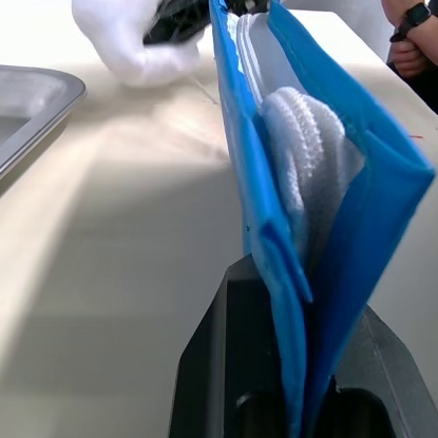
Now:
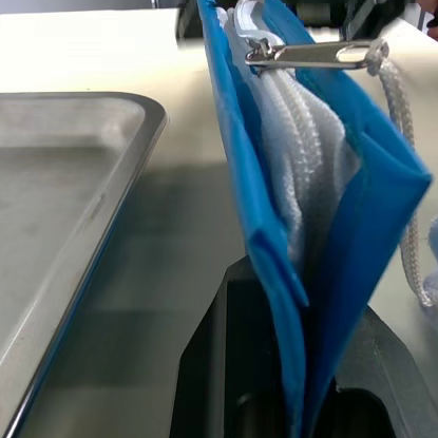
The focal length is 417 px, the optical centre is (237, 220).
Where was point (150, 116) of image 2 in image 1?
[70, 91]
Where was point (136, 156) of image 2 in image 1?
[43, 124]
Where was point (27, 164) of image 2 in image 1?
out of view
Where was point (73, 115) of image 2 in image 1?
[1, 86]
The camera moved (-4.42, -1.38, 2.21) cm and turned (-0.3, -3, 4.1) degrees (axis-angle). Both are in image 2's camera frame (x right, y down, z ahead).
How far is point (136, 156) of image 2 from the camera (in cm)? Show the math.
Same point in image 1: (43, 124)
Lens distortion: small
Without the rotation = (43, 124) rotated by (0.3, 3, -4.1) degrees = (62, 137)
Parallax in x = 62 - 136 = -74 px
Pixels from centre = 62 - 237 = -175 px
Depth = (focal length * move right - pixels from centre * move ahead) / parallax = (417 * (-4.42) - (-175) * 2.21) / (-74) = (-1843.14 - (-386.75)) / (-74) = -1456.39 / (-74) = 19.7 cm
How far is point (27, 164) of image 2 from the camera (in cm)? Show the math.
Same point in image 1: out of view, so can't triangulate
Estimated depth ≈ 24.2 cm
